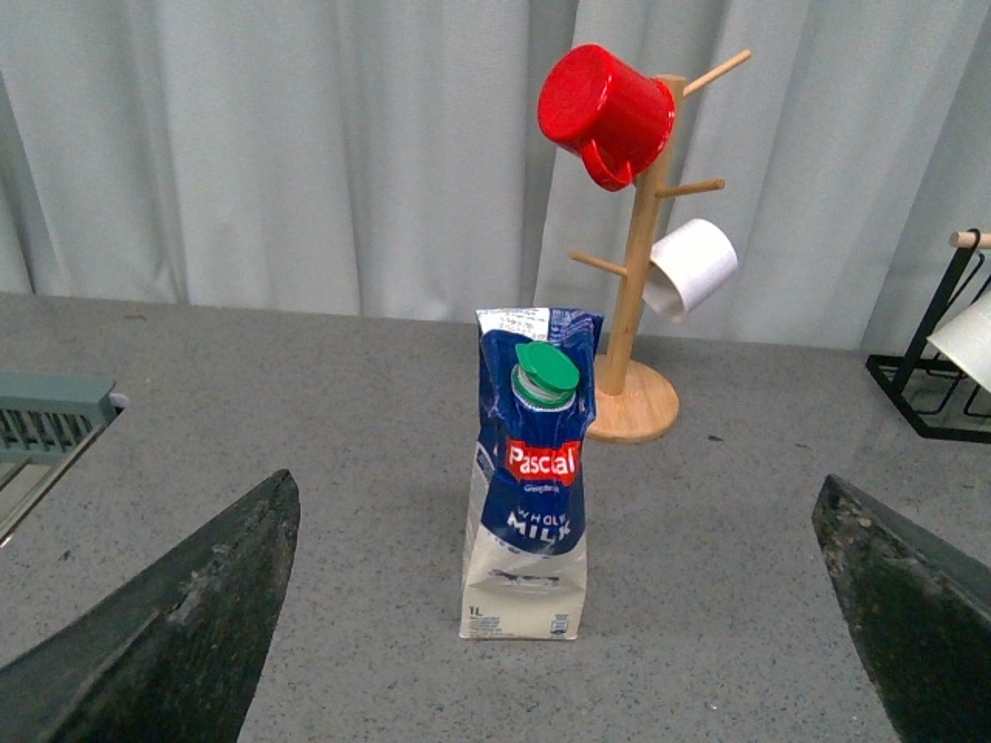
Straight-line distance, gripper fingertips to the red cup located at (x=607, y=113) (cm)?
About 35.2 cm
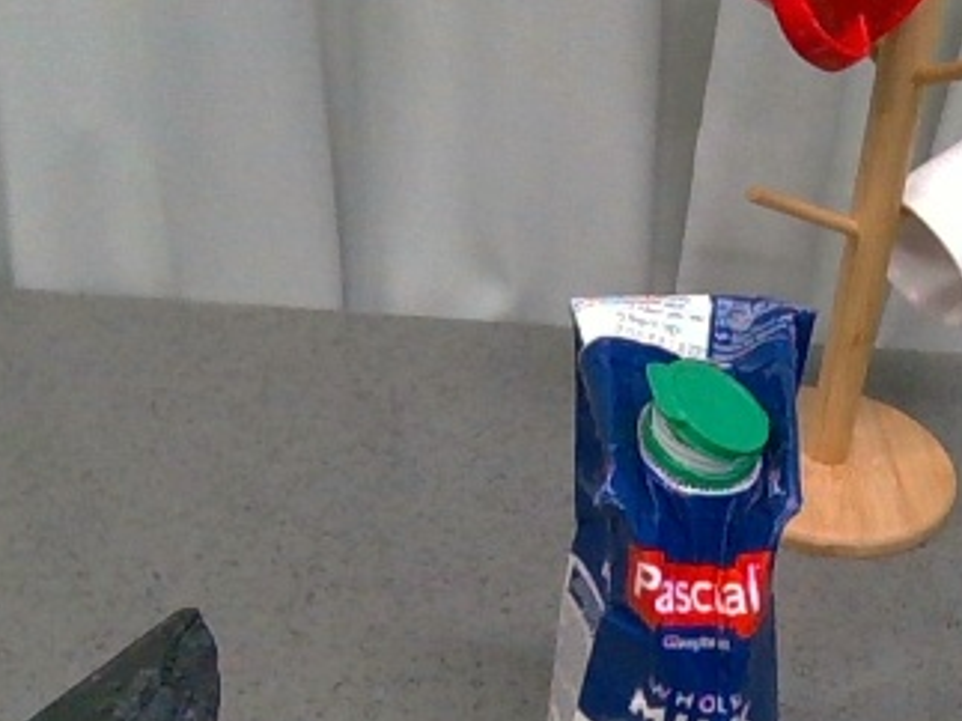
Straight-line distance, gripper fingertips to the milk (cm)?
About 18.8 cm
